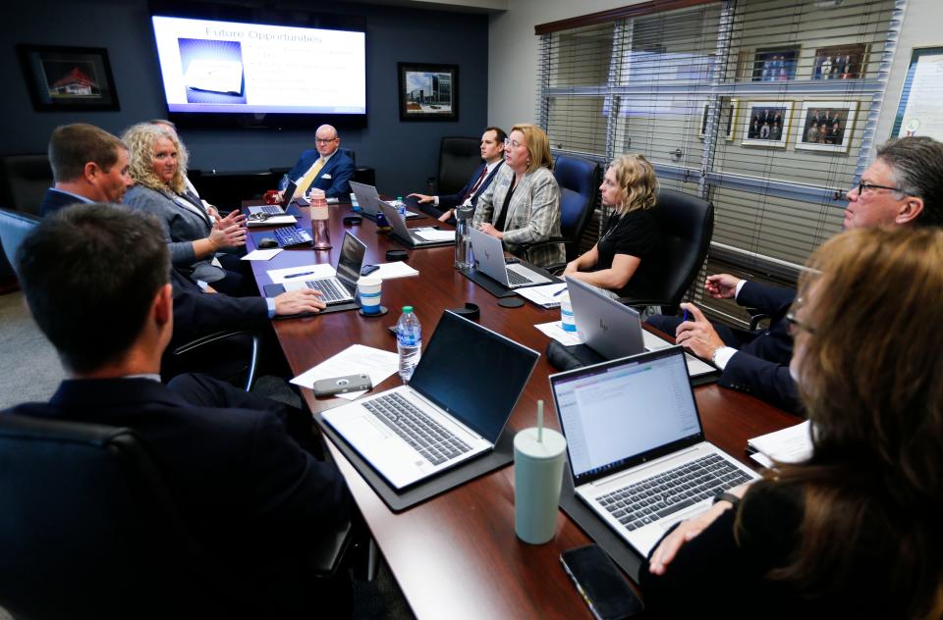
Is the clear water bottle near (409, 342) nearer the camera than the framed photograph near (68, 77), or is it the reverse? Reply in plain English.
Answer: Out of the clear water bottle near (409, 342) and the framed photograph near (68, 77), closest to the camera is the clear water bottle.
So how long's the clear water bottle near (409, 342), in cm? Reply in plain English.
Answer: Measured along its longest side, the clear water bottle near (409, 342) is about 17.8 cm.
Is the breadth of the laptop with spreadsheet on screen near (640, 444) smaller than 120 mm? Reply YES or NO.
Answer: NO
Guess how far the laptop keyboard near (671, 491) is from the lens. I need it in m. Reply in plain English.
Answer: In camera coordinates, the laptop keyboard near (671, 491) has a depth of 0.997 m.
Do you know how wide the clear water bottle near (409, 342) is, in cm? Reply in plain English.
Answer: To fit around the clear water bottle near (409, 342), the fingers should spread 5.9 cm.
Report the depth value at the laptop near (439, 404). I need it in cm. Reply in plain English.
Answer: Along the camera's viewing axis, the laptop near (439, 404) is 121.7 cm out.
